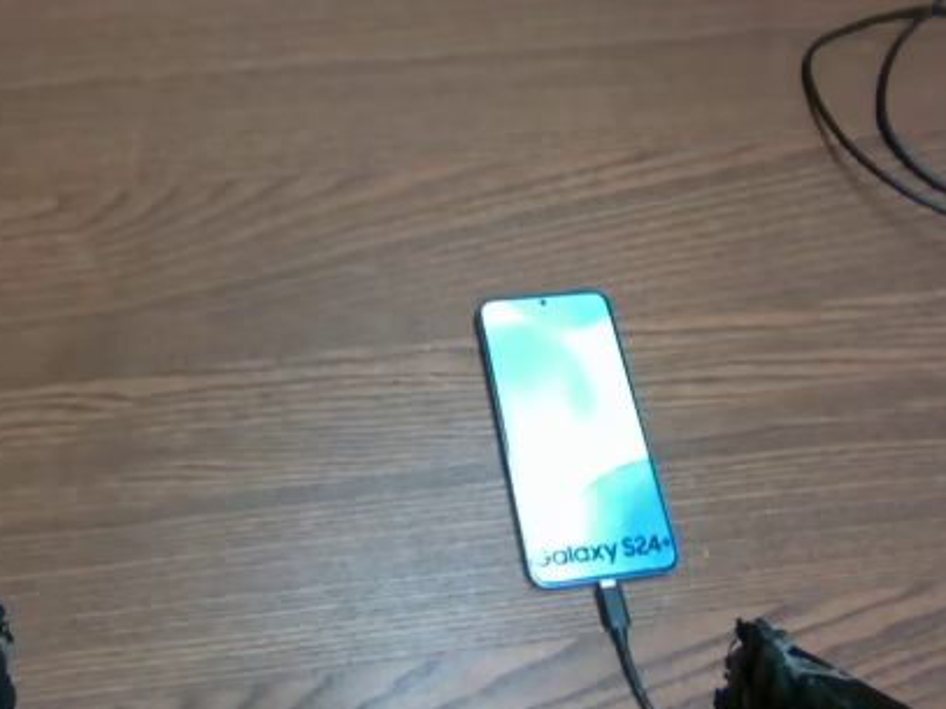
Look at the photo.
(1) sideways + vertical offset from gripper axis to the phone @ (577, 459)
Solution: It's 10.3 centimetres to the right and 12.4 centimetres down.
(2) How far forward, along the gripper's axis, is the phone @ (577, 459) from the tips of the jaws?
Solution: The phone @ (577, 459): 26.3 centimetres.
